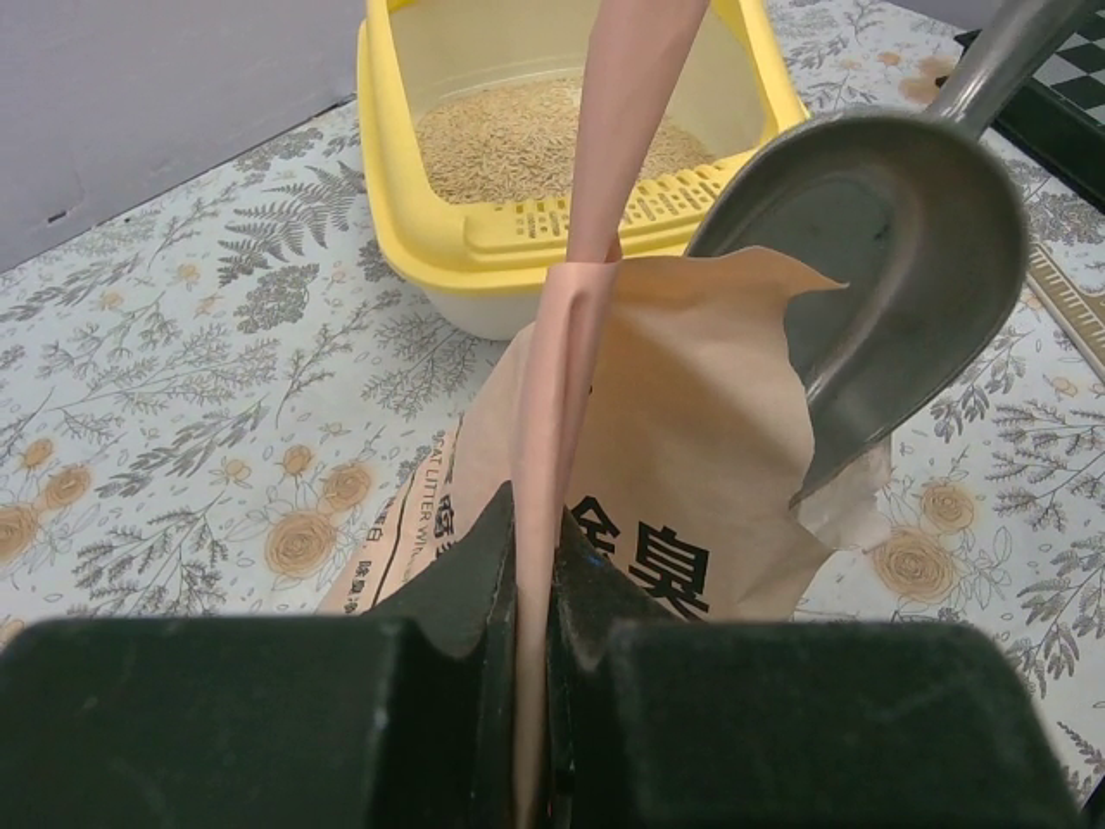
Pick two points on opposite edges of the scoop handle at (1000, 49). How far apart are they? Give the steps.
True size ≈ 1.5 cm
Endpoints: (981, 32), (1030, 76)
Apparent size = √((1030 - 981)² + (76 - 32)²) = 66 px
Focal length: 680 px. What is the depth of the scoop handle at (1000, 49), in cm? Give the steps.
Depth = focal length · true size / apparent size = 680 · 1.5 / 66 = 15.5 cm
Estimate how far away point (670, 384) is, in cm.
13.6
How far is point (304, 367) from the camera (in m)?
0.449
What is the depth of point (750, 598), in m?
0.154
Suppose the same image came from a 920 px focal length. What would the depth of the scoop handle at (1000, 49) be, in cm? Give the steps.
Depth = focal length · true size / apparent size = 920 · 1.5 / 66 = 20.9 cm
